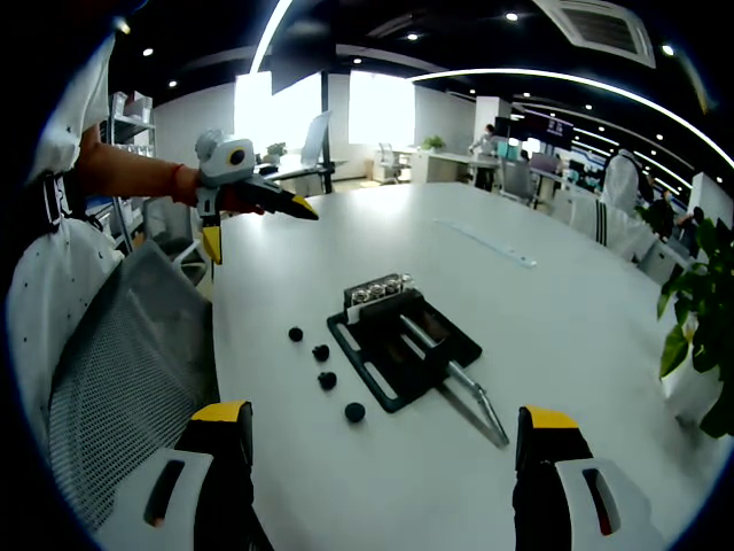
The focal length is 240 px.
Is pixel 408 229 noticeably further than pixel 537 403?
Yes

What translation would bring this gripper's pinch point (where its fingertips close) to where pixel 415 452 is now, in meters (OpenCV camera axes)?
(0.029, 0.079, 0.052)

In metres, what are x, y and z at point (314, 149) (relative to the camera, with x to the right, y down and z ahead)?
(-0.270, -0.603, 0.882)

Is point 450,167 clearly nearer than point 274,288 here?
No

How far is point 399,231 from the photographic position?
0.564 metres

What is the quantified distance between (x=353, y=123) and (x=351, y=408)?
199.07 inches

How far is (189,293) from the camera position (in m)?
0.303

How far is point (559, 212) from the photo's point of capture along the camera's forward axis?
2084mm

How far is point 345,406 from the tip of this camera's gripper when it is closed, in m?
0.109

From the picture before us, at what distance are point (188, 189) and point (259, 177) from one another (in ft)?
0.381

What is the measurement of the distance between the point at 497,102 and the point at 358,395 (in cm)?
629.5

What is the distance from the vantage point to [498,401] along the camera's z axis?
215 millimetres

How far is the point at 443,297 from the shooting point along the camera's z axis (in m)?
0.357

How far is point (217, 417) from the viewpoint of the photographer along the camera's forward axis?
0.076m

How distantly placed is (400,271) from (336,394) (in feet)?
0.811

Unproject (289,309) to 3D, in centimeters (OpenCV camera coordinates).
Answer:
(-12.7, 2.5, 33.1)

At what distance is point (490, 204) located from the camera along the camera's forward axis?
2.802 ft

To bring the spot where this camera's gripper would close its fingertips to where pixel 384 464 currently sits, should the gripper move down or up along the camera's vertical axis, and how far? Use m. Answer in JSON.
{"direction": "down", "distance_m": 0.085}

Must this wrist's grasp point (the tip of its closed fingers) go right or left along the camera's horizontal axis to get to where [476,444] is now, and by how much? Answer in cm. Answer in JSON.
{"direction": "right", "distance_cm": 8.6}

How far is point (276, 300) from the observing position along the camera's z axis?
0.347 metres

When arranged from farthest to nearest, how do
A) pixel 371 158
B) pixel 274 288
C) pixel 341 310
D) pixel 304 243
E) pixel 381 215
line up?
pixel 371 158 → pixel 381 215 → pixel 304 243 → pixel 274 288 → pixel 341 310

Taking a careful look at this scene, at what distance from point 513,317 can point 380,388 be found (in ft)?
0.746

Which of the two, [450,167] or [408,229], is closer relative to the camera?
[408,229]

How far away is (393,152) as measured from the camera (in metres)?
4.027

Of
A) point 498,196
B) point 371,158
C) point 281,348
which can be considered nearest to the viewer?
point 281,348

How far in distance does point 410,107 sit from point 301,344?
5.614m

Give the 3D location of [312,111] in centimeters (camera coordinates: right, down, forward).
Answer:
(-115.7, -315.9, 330.5)
